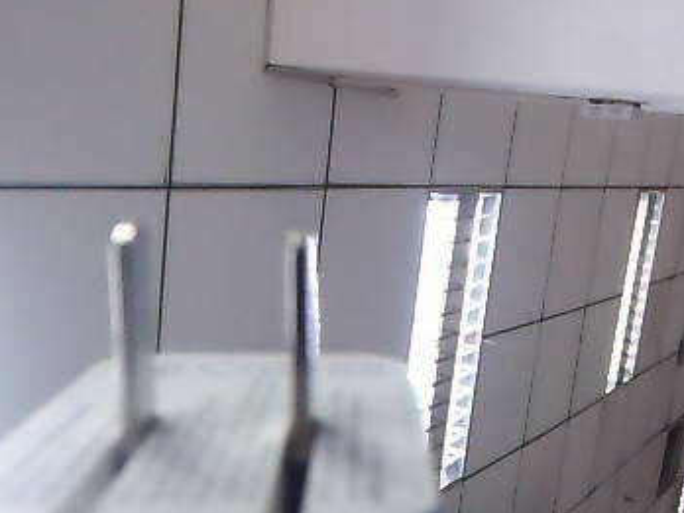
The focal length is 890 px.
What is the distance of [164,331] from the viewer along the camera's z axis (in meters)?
2.083

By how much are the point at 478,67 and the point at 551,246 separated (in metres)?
2.226

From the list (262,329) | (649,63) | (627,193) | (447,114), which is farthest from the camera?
(627,193)

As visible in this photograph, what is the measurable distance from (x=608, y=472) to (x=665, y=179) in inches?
68.88

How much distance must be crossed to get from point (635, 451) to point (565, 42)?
14.452 feet

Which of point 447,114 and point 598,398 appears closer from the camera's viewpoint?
point 447,114

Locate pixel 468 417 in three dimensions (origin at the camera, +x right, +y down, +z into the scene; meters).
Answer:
(0.517, 0.658, 3.619)

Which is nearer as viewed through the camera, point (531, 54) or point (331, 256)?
point (531, 54)

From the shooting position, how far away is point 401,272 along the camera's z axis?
2.982m

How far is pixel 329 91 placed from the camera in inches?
96.95

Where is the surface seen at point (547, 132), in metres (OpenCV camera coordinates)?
(0.863, -0.519, 3.782)

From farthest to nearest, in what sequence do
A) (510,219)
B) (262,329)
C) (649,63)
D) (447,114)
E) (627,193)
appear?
(627,193)
(510,219)
(447,114)
(262,329)
(649,63)

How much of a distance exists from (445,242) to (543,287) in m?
1.012

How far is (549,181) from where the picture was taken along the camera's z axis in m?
3.893

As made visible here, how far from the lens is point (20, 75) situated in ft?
5.413

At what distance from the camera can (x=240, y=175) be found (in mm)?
2214

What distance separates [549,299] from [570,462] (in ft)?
3.702

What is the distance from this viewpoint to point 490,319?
3.637 metres

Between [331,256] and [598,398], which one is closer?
[331,256]

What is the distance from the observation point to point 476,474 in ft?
12.401

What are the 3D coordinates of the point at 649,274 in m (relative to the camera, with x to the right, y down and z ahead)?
(1.792, 0.104, 5.220)

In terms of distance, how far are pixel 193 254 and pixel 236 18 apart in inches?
22.01

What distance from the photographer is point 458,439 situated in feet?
11.802
